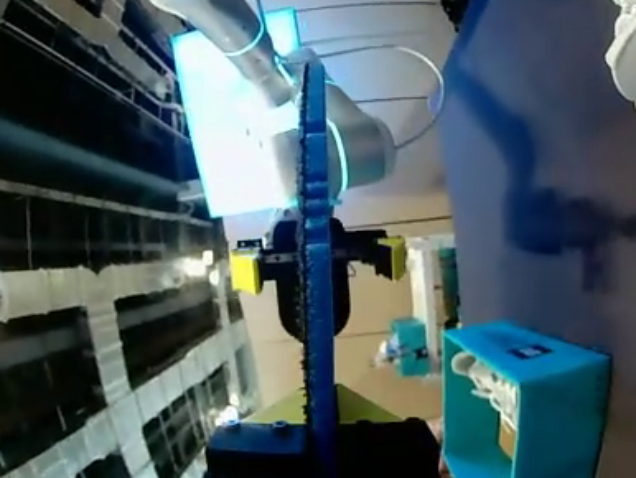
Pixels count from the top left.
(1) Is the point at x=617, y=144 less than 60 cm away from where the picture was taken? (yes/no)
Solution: yes
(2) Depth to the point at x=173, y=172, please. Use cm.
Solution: 536.8 cm
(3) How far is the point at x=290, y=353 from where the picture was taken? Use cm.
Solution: 249.6 cm
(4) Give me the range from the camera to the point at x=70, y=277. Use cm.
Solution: 324.8 cm
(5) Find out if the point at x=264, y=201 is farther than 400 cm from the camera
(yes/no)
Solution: no
